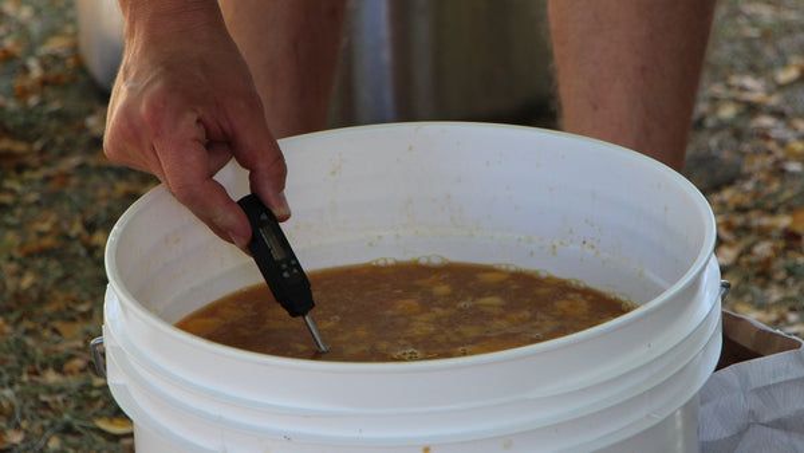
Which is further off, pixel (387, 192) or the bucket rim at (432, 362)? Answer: pixel (387, 192)
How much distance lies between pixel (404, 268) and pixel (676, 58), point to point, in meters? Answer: about 0.253 m
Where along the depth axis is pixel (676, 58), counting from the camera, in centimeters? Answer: about 137.5 cm
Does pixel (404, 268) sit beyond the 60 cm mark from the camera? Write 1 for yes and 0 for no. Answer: 1
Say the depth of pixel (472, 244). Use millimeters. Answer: about 1281 mm
